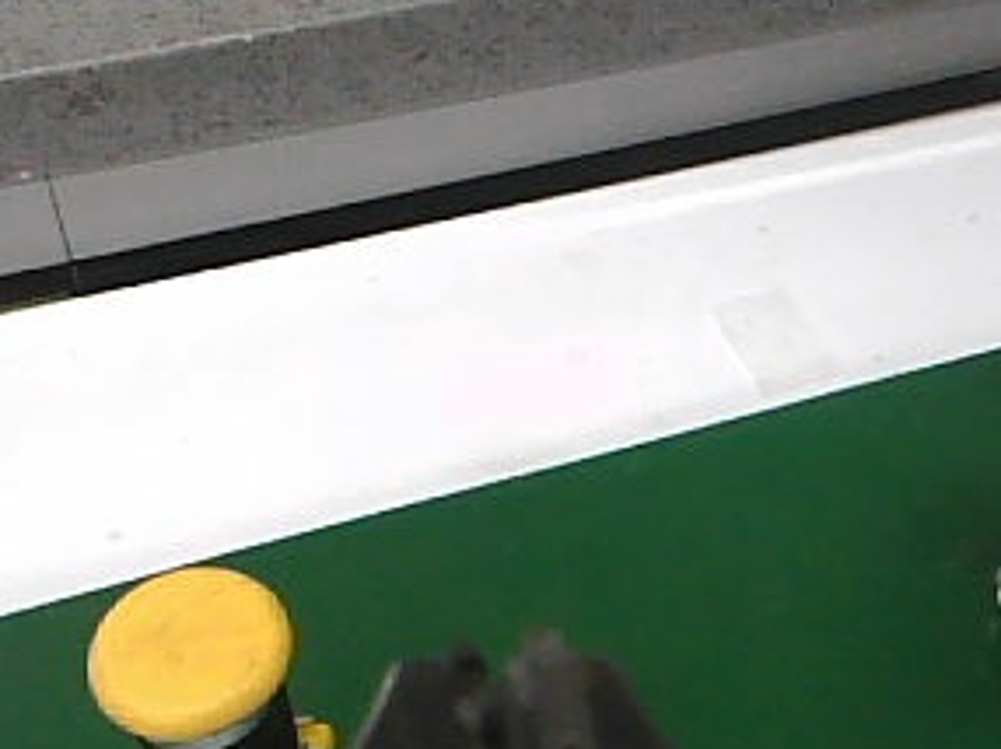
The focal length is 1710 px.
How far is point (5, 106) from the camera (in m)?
0.54
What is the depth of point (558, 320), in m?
0.59
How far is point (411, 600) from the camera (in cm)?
41.7
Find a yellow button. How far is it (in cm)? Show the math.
Pixel: (190, 656)
Edge pixels: (97, 694), (285, 611)
Apparent size = sqrt((285 - 97)^2 + (694 - 611)^2) = 206 px
True size: about 3.5 cm
Depth = focal length * true size / apparent size = 1710 * 3.5 / 206 = 29.1 cm
